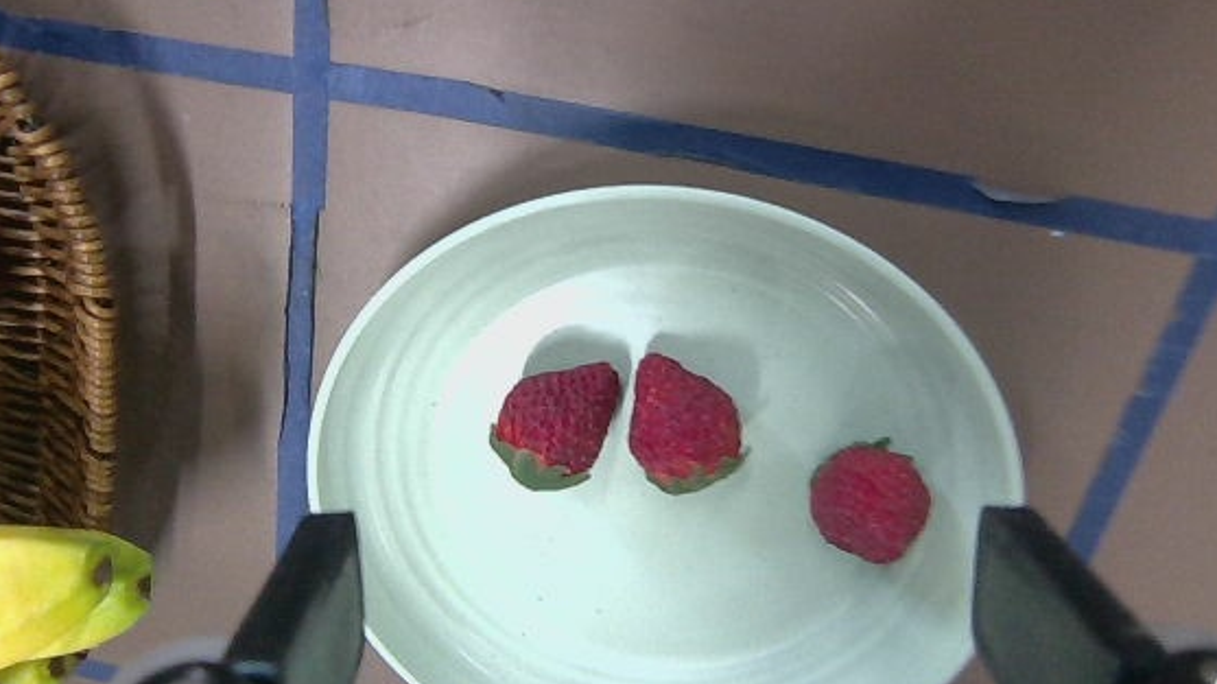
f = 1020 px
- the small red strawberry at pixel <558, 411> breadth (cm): 3
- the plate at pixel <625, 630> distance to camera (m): 0.32
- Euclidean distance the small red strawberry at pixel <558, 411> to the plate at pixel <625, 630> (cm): 10
